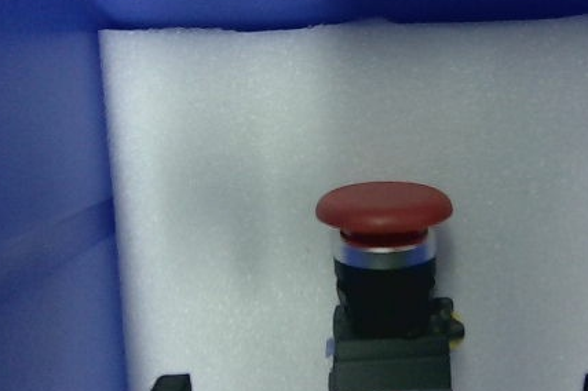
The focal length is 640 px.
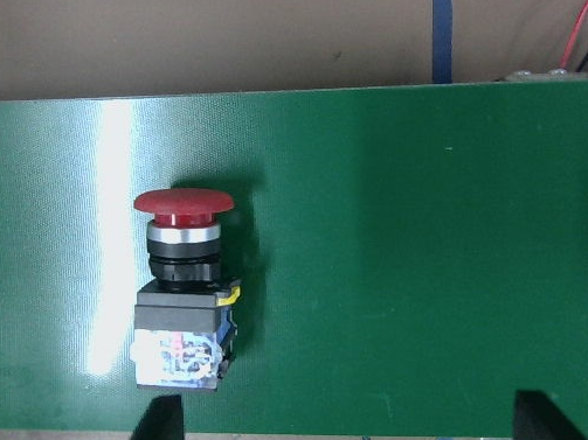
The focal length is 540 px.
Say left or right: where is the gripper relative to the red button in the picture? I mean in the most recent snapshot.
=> right
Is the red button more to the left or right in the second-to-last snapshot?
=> right
